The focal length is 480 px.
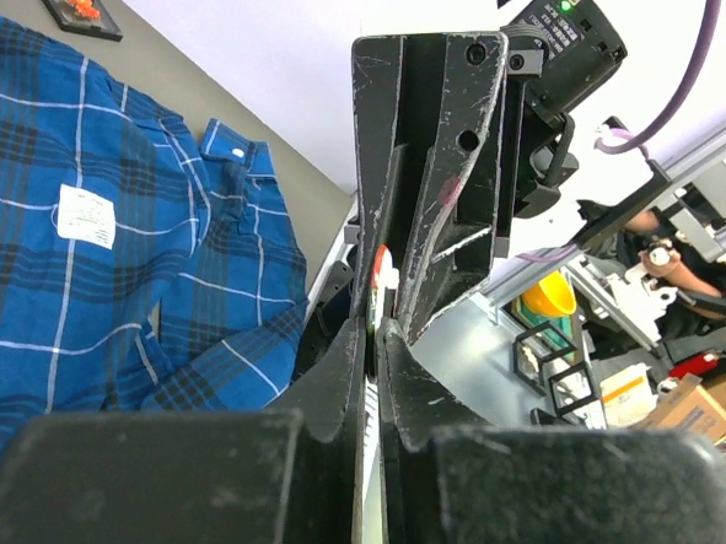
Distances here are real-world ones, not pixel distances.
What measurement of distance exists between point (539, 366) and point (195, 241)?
1.959ft

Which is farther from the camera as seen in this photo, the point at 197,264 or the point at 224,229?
the point at 224,229

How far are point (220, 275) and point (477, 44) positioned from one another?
0.36 meters

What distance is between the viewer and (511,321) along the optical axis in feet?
2.76

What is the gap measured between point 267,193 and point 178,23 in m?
0.30

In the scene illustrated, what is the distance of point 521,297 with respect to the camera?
34.69 inches

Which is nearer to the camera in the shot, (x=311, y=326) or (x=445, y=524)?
(x=445, y=524)

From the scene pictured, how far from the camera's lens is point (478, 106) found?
0.17m

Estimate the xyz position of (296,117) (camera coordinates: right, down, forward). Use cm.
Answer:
(-9.7, -22.6, 69.9)

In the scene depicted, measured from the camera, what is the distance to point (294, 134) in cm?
71.4

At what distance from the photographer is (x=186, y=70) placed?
63.9 cm

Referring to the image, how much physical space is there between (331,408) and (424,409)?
1.6 centimetres

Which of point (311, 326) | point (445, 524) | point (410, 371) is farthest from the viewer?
point (311, 326)

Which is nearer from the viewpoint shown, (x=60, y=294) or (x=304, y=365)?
(x=60, y=294)

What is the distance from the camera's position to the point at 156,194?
1.533 ft

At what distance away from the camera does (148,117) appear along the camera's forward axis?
52.4 cm

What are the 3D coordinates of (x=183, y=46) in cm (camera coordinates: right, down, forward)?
(-25.0, -31.5, 66.5)

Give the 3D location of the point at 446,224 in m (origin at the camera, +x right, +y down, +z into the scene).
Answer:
(0.033, -0.019, 0.190)

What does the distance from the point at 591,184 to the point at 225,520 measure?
47.4cm

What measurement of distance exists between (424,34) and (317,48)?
1.646 ft

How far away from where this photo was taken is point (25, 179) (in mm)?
386

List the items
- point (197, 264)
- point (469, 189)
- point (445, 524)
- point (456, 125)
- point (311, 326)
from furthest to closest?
point (311, 326), point (197, 264), point (469, 189), point (456, 125), point (445, 524)

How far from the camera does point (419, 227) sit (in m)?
0.17
